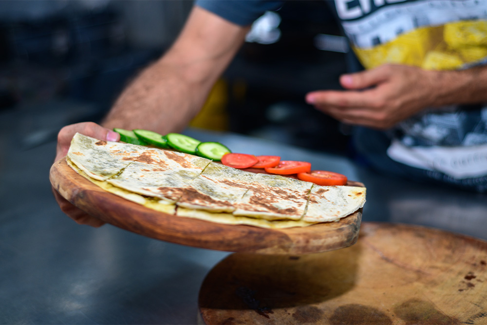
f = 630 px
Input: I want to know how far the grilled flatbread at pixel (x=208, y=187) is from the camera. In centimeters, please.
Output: 66.2cm
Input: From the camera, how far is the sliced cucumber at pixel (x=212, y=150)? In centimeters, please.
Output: 76.7cm
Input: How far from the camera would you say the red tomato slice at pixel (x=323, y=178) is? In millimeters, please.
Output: 737mm
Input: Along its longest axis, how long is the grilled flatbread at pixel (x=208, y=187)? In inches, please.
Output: 12.2in
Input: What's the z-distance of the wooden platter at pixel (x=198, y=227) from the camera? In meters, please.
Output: 0.602m
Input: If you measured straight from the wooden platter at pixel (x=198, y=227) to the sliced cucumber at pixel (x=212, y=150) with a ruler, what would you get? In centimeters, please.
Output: 18.1cm
